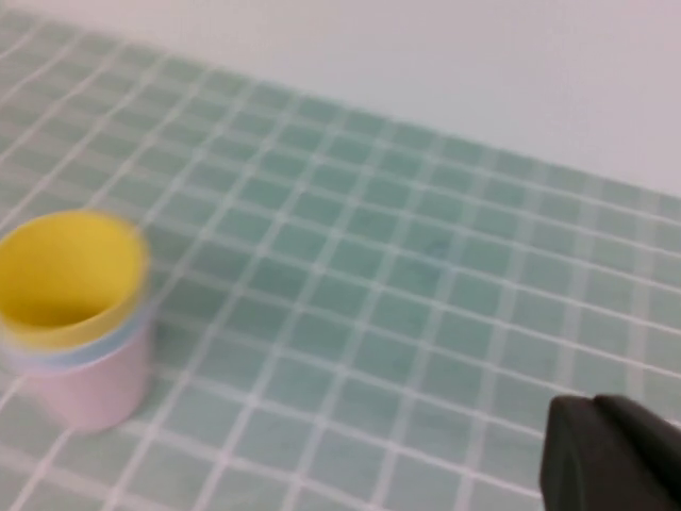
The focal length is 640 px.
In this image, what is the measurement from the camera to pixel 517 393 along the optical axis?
0.430m

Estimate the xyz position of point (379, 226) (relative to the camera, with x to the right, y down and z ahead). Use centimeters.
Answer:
(3.8, -3.0, 51.7)

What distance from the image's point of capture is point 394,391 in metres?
0.423

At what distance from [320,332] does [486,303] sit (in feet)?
0.416

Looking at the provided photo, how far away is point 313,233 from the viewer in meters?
0.506

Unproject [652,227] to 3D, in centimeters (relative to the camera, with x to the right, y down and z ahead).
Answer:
(26.7, -3.0, 54.0)

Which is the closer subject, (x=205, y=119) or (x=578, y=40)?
(x=578, y=40)

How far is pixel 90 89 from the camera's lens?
0.597 metres

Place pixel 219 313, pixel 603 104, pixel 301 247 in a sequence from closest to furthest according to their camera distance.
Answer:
1. pixel 219 313
2. pixel 301 247
3. pixel 603 104

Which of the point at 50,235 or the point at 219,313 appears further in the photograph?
the point at 219,313

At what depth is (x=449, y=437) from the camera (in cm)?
40.6

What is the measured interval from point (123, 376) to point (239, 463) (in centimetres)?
8.6

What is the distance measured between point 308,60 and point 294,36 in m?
0.025

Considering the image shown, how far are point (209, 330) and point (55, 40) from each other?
0.381 meters

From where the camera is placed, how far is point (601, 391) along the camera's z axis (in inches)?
17.21

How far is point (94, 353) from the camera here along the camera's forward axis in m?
0.327

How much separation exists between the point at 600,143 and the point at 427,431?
1.045 ft

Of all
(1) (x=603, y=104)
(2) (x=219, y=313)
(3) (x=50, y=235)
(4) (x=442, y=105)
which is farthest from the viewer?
(4) (x=442, y=105)

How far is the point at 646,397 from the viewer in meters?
0.437

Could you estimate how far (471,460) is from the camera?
397 mm

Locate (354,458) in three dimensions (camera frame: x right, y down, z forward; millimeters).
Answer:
(14, 118, 391)

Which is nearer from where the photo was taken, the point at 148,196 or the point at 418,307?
the point at 418,307

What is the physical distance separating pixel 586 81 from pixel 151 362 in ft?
1.326
